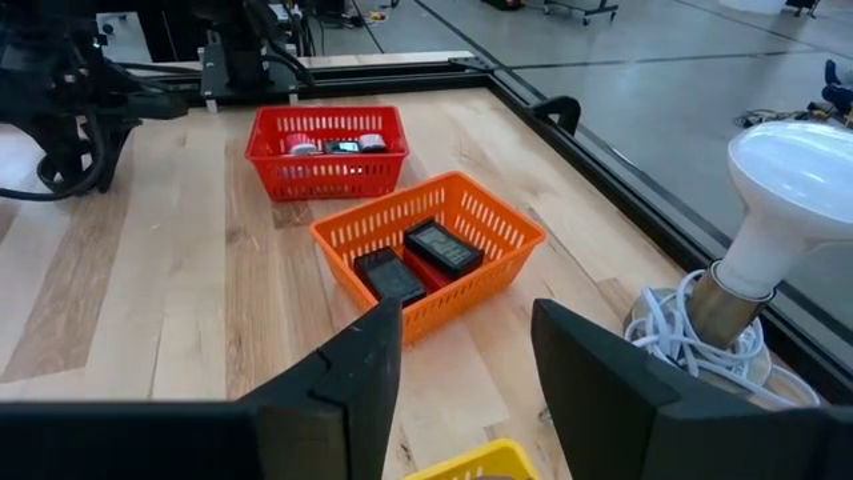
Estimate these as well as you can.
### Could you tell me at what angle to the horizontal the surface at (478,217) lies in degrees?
80

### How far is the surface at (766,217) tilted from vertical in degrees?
35

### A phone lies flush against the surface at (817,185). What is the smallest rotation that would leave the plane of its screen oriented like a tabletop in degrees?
19

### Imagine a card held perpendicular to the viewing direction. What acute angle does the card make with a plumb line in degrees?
41

